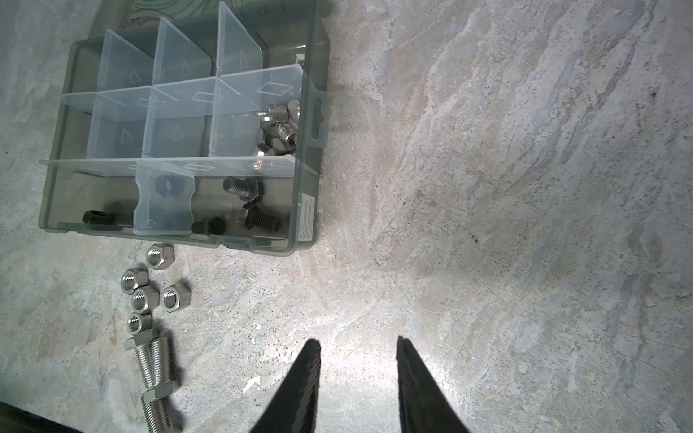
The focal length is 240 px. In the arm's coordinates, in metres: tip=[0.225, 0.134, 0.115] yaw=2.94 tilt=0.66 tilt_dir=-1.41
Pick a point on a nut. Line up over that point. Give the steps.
Nut: at (160, 254)
Spot straight below the gripper: (389, 298)
Gap right in the image ≈ -0.249 m
Gap up in the image ≈ 0.034 m
Image right, in the arm's axes = (cos(yaw), sin(yaw)) = (cos(2.94), sin(2.94)) = (-0.980, 0.200)
Image up, in the arm's axes = (-sin(yaw), cos(yaw)) = (-0.200, -0.980)
Move = gap right × image right + gap up × image up = -0.249 × (-0.980, 0.200) + 0.034 × (-0.200, -0.980) = (0.237, -0.083) m
Goal = tip + move = (0.225, 0.134) + (0.237, -0.083) = (0.462, 0.051) m
Length of the move = √(0.237² + (-0.083)²) = 0.251 m
Lined up already (within 0.02 m)? 0.251 ≥ 0.02, so no
